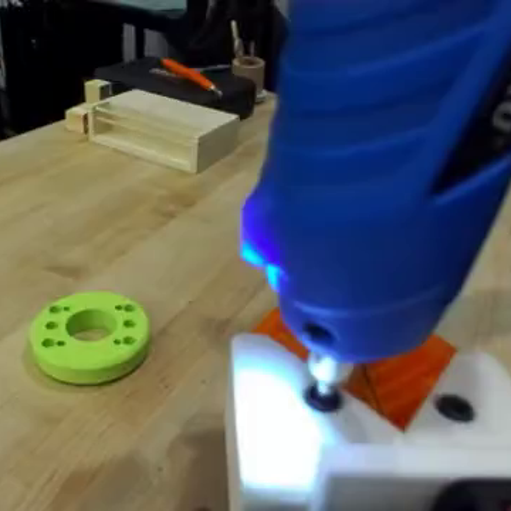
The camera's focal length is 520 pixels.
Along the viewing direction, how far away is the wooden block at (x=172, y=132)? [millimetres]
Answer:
677
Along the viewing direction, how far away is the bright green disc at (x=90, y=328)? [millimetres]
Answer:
409
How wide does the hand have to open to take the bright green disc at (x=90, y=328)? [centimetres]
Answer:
8.6
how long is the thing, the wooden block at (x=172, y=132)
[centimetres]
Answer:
21.2
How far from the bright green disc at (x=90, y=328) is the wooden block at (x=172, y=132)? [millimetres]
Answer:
351
